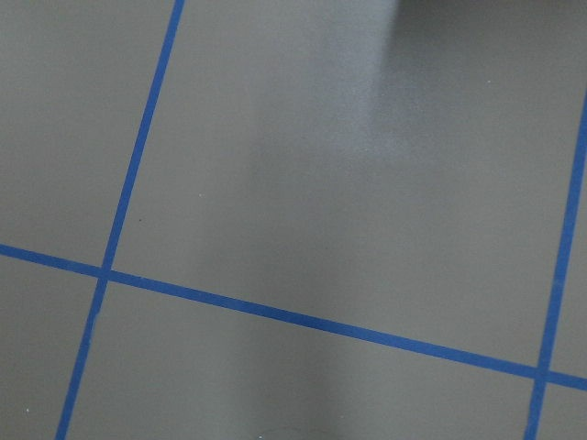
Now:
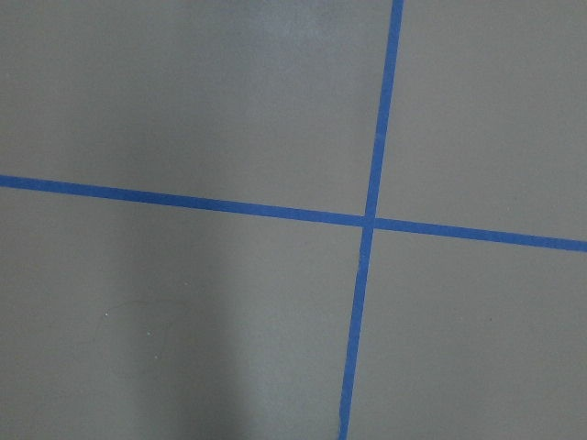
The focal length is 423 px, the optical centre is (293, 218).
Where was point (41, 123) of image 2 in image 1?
[207, 251]
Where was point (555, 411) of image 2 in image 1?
out of view
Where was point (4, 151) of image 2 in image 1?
[172, 272]
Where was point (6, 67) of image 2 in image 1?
[185, 200]
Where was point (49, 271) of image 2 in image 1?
[195, 385]
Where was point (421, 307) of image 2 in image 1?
out of view
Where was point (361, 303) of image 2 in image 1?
out of view
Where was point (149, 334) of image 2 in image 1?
out of view
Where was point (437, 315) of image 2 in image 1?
out of view
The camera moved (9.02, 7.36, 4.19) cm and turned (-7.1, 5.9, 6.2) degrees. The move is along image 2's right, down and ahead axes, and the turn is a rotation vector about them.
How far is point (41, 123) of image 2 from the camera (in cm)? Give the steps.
Same point in image 1: (207, 251)
Lens distortion: small
Without the rotation = (207, 251) rotated by (7.1, -5.9, -6.2) degrees = (162, 210)
Parallax in x = 162 - 41 = 121 px
Pixels from centre = 162 - 293 = -131 px
Depth = (focal length * move right - pixels from centre * move ahead) / parallax = (423 * 9.02 - (-131) * 4.19) / 121 = (3815.46 - (-548.89)) / 121 = 4364.35 / 121 = 36.1 cm
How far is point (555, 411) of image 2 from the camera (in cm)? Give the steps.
Same point in image 1: out of view, so can't triangulate
Depth by eye ~ 39.8 cm
